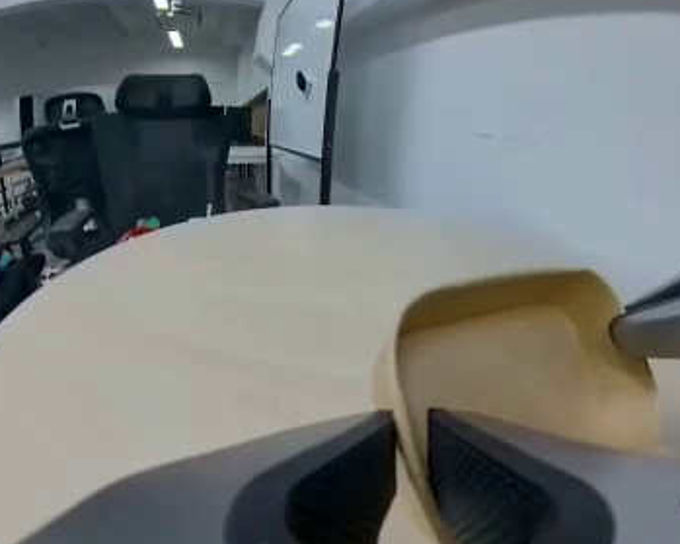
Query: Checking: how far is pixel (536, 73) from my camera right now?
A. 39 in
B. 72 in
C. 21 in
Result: C. 21 in
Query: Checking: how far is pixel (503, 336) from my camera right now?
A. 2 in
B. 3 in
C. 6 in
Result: C. 6 in
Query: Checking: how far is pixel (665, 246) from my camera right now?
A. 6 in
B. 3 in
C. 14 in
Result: C. 14 in
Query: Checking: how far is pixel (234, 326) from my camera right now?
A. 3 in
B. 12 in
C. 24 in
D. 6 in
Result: B. 12 in
